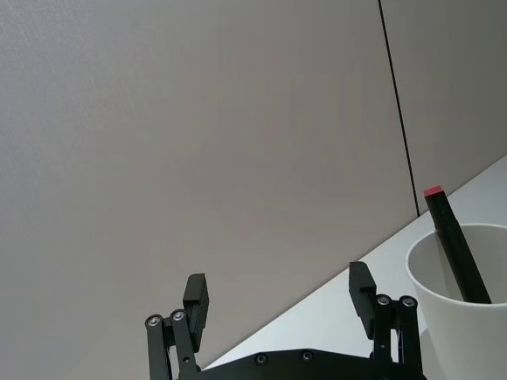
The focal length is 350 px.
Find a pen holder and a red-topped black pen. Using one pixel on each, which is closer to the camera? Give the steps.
Pen holder: at (486, 311), depth ≈ 19.6 cm
Red-topped black pen: at (455, 244), depth ≈ 24.9 cm
Comparison: 19.6 < 24.9
Answer: pen holder
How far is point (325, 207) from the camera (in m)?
0.42
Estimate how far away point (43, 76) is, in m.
0.26
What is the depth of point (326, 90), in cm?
39.8
